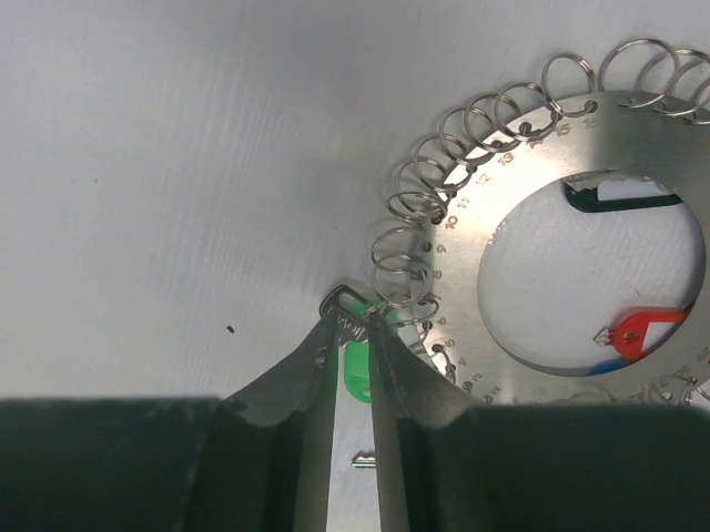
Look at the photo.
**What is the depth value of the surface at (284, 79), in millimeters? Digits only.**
157

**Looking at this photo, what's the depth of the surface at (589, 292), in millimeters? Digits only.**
177

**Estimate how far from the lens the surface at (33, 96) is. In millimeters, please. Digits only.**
163

